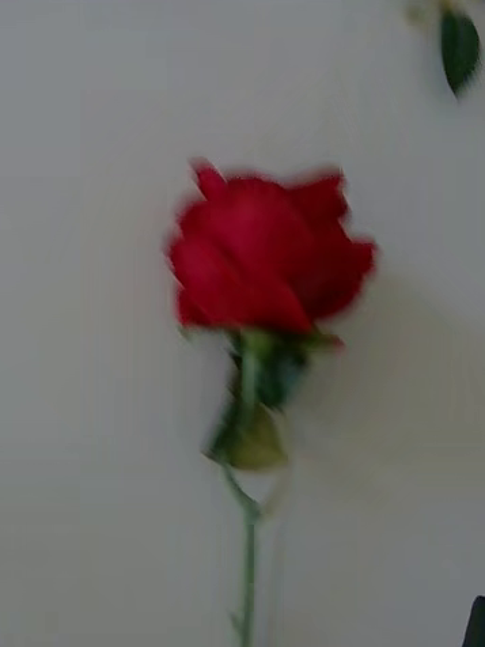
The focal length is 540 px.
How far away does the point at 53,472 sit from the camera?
0.23 m

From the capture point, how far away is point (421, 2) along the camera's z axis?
0.29 m

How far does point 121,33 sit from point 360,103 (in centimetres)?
12.2

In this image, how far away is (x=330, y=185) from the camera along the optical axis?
0.20 metres

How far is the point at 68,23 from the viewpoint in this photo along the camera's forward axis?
0.24 m

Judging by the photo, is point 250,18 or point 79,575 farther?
point 250,18

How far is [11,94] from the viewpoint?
229 millimetres

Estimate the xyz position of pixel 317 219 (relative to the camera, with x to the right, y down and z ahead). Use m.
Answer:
(0.027, -0.037, 0.196)

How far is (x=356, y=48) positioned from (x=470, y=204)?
4.07 inches

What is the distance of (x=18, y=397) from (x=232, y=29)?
199 mm

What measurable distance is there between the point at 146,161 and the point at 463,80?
0.561 feet

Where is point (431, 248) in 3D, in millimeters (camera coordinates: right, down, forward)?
(102, -40, 292)

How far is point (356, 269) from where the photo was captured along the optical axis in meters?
0.21

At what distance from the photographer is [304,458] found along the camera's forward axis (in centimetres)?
26.6

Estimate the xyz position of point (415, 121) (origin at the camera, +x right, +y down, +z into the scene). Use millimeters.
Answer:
(92, -107, 290)

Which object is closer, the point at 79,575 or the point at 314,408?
the point at 79,575

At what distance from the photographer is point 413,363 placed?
0.941 ft

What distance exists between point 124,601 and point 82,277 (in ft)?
0.49

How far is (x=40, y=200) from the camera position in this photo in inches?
9.09

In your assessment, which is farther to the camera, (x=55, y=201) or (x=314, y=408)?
(x=314, y=408)

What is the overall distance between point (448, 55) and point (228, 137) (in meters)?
0.12
